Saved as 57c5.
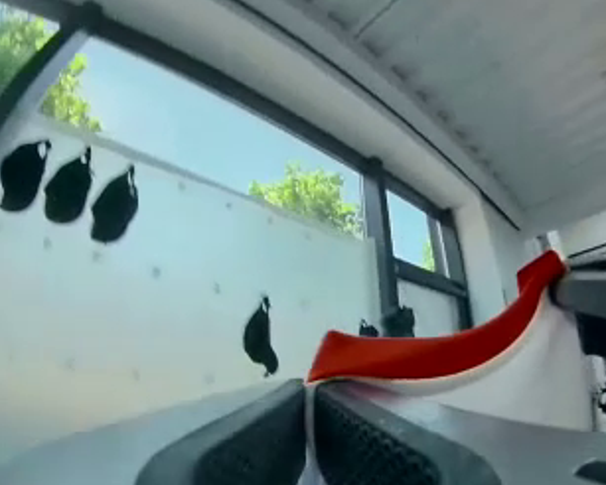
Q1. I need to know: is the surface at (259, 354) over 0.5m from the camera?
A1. Yes

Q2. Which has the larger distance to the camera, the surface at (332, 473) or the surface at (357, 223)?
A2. The surface at (357, 223)

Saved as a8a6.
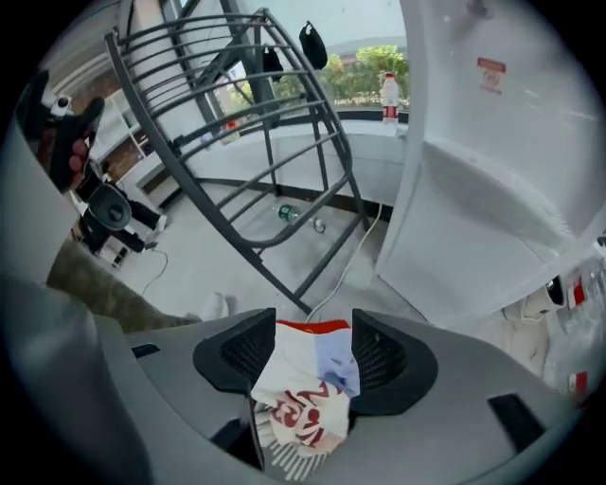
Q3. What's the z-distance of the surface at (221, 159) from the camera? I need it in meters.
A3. 1.041m

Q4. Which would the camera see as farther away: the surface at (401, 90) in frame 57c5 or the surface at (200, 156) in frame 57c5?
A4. The surface at (401, 90) in frame 57c5

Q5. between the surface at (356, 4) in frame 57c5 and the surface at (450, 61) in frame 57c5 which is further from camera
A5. The surface at (450, 61) in frame 57c5

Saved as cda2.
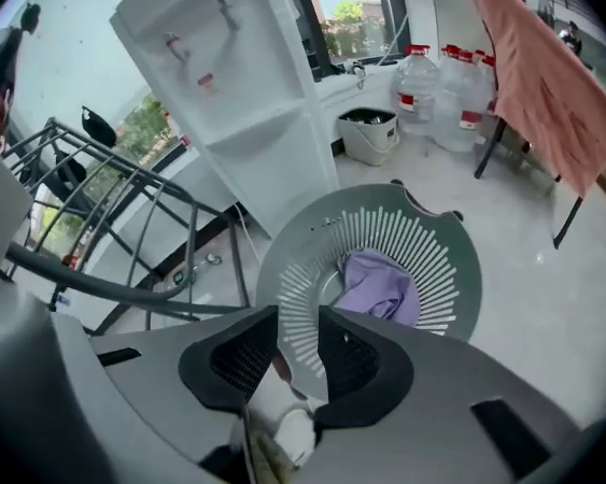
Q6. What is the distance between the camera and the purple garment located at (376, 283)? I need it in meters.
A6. 0.398m

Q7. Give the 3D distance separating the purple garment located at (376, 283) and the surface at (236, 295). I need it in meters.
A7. 0.512m

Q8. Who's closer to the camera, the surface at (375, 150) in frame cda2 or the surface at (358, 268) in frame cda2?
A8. The surface at (358, 268) in frame cda2

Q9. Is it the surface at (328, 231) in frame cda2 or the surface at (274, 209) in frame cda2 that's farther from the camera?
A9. The surface at (274, 209) in frame cda2

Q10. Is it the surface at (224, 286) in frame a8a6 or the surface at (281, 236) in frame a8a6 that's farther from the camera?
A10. The surface at (224, 286) in frame a8a6

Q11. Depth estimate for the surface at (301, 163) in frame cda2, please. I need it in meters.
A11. 0.375m

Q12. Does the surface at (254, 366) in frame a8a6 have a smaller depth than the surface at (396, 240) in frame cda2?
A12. Yes

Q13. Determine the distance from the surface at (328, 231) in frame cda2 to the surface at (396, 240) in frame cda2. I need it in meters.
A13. 0.164m

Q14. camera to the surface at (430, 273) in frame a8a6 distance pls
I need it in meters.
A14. 0.251m

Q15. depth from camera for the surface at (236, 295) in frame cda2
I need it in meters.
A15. 0.608m

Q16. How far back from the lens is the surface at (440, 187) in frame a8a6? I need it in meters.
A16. 0.152m

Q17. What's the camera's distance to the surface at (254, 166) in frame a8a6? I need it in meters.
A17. 0.878m

